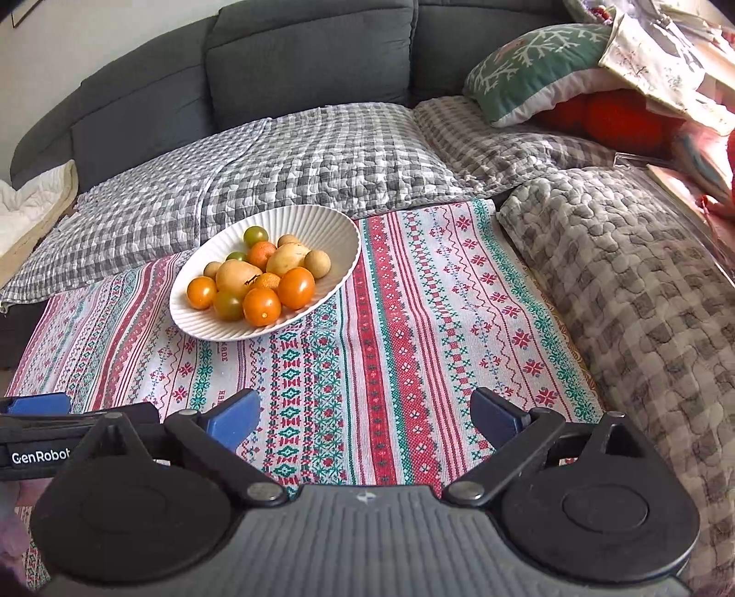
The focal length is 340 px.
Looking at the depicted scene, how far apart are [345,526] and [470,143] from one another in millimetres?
519

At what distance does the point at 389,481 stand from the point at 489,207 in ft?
0.980

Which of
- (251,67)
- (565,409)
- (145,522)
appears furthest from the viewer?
(251,67)

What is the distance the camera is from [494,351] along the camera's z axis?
0.255 metres

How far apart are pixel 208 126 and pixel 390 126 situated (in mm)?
573

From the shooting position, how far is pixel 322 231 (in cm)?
36.8

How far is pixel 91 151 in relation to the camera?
758 millimetres

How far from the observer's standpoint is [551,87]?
1.148ft

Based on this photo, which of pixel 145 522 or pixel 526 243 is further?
pixel 526 243

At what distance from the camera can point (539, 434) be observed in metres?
0.073

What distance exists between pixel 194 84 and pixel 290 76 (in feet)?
1.018

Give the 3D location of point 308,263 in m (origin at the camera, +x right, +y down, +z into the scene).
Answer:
(-0.051, -0.044, 0.309)

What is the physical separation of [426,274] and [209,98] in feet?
2.897

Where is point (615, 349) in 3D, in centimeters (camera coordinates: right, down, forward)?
(19.2, 2.9, 20.9)

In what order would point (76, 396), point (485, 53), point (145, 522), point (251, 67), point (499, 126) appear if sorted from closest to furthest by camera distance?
1. point (145, 522)
2. point (76, 396)
3. point (499, 126)
4. point (485, 53)
5. point (251, 67)

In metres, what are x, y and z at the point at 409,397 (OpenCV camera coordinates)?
(0.032, 0.062, 0.242)

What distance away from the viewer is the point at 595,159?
36.2 centimetres

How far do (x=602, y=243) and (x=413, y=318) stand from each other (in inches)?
7.28

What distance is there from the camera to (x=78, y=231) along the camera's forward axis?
487 mm

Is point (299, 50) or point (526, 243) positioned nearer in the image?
point (526, 243)

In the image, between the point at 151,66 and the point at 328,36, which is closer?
the point at 328,36

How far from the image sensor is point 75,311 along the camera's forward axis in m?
0.409

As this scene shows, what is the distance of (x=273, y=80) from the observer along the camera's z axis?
0.698 metres
